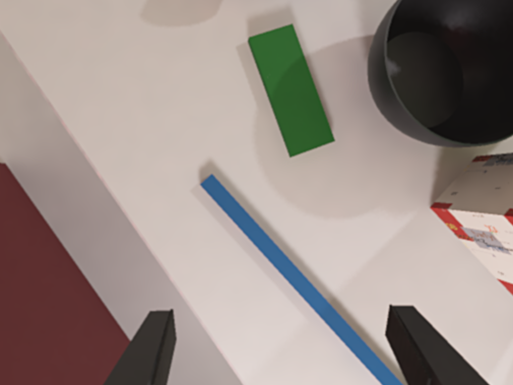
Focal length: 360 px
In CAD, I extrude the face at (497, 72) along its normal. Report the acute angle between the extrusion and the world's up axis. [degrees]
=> 67°
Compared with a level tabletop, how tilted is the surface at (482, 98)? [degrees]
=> 60°
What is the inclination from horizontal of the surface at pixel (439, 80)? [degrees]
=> 0°
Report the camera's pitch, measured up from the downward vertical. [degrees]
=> 8°
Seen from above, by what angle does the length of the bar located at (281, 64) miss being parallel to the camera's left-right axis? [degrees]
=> 70°
